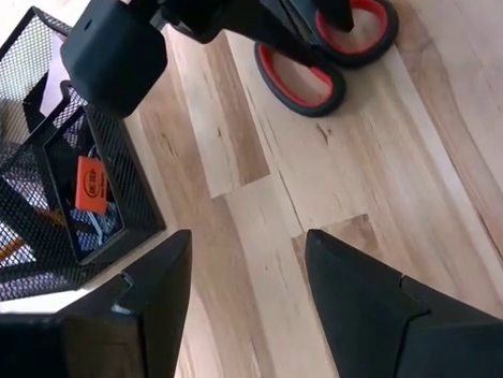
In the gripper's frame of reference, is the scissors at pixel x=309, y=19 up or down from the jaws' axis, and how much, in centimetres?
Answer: You'd move 7.5 centimetres up.
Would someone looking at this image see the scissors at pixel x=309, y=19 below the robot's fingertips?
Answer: No.
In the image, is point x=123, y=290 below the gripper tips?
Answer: Yes.
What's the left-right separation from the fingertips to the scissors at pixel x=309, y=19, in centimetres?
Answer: Estimate: 3.2 centimetres right.
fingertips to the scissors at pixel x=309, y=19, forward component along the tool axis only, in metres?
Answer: 0.092 metres or so.
